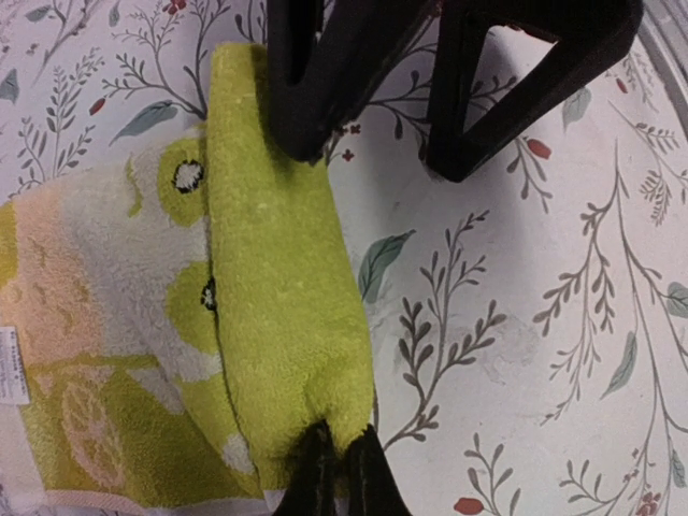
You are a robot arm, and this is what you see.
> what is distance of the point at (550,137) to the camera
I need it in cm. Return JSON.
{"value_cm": 12.2}
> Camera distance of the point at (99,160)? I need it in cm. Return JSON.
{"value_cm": 12.5}
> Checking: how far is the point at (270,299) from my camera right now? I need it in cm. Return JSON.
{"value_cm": 8.0}
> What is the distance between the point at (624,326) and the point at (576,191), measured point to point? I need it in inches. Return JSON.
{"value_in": 2.2}
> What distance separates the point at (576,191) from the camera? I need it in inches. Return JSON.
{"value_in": 4.7}
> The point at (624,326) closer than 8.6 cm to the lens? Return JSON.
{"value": false}
